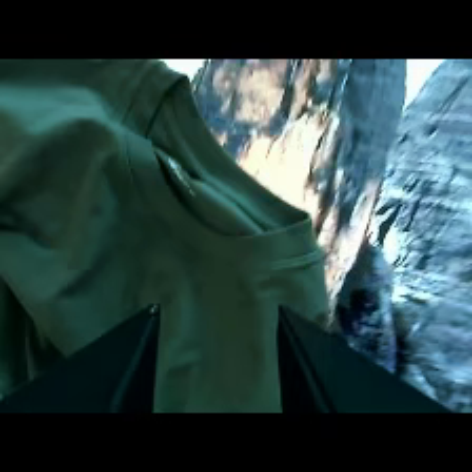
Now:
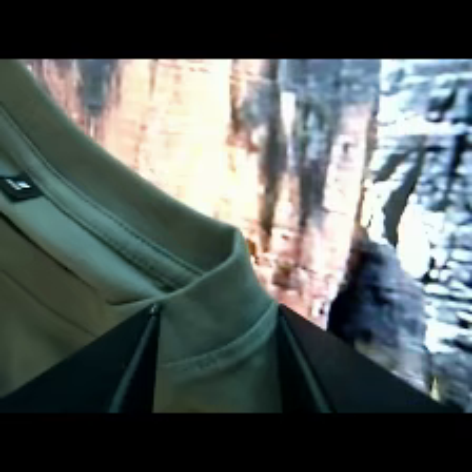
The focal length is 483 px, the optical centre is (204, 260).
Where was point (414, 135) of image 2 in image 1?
[396, 197]
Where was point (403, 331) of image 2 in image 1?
[382, 290]
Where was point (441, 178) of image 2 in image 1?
[407, 217]
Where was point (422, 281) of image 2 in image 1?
[393, 265]
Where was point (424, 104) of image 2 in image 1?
[402, 184]
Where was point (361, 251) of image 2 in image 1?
[365, 248]
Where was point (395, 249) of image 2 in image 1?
[382, 249]
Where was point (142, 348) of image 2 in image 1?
on the gripper
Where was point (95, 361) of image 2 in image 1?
on the gripper
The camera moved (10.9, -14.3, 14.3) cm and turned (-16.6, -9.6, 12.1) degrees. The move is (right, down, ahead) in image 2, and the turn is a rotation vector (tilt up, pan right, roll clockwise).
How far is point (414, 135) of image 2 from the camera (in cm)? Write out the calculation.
In image 1: (396, 197)
Lens distortion: small
Corrected for the turn = (396, 197) rotated by (16.6, 9.6, -12.1) degrees = (486, -26)
Disparity in y = -26 - 135 = -161 px
Pixels from centre = -26 - 260 = -286 px
Depth = (focal length * move down - pixels from centre * move ahead) / disparity = (483 * (-14.3) - (-286) * 14.3) / (-161) = (-6906.9 - (-4089.8)) / (-161) = -2817.1 / (-161) = 17.5 cm
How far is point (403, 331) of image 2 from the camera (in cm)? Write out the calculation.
In image 1: (382, 290)
Lens distortion: small
Corrected for the turn = (382, 290) rotated by (16.6, 9.6, -12.1) degrees = (477, 93)
Disparity in y = 93 - 331 = -238 px
Pixels from centre = 93 - 260 = -167 px
Depth = (focal length * move down - pixels from centre * move ahead) / disparity = (483 * (-14.3) - (-167) * 14.3) / (-238) = (-6906.9 - (-2388.1)) / (-238) = -4518.8 / (-238) = 19.0 cm
